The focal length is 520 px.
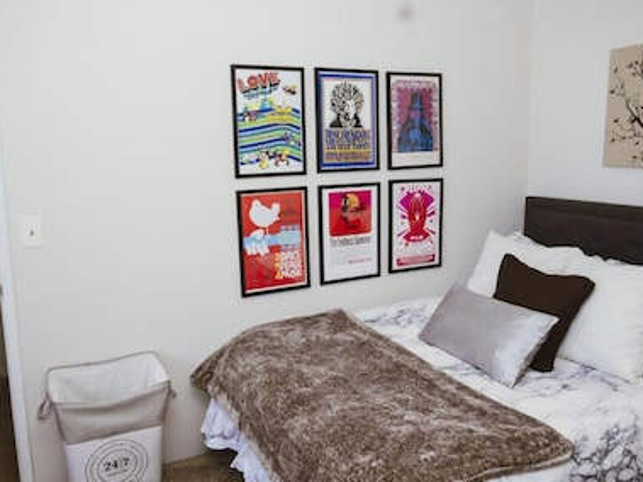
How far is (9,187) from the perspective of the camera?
2.14m

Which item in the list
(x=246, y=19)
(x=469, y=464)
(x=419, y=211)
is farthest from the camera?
(x=419, y=211)

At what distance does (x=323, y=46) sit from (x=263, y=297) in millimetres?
1307

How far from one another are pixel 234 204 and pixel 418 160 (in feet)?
3.61

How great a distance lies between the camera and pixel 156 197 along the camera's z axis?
239 centimetres

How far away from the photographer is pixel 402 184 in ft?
9.64

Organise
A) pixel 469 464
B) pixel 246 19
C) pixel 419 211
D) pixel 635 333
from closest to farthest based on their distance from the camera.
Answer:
pixel 469 464
pixel 635 333
pixel 246 19
pixel 419 211

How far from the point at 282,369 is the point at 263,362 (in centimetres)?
11

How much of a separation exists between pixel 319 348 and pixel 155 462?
856 mm

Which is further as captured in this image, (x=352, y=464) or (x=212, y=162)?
(x=212, y=162)

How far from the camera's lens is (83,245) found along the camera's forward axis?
229cm

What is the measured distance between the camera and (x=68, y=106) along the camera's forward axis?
2187 mm

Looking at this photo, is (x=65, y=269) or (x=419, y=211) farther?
(x=419, y=211)

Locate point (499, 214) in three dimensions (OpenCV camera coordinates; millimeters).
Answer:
(1129, -167, 3307)

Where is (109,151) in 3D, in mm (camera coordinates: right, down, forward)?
(-922, -388, 2277)

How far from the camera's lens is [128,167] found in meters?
2.32

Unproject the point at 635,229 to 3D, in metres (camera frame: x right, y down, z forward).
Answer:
(1.58, -0.06, 2.62)

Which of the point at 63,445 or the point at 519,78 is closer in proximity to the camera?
the point at 63,445

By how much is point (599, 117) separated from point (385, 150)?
118 cm

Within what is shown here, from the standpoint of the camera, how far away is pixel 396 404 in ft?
5.95

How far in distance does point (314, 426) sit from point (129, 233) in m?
1.23

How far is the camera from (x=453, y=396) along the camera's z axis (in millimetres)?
1860

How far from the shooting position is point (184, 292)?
8.21 feet
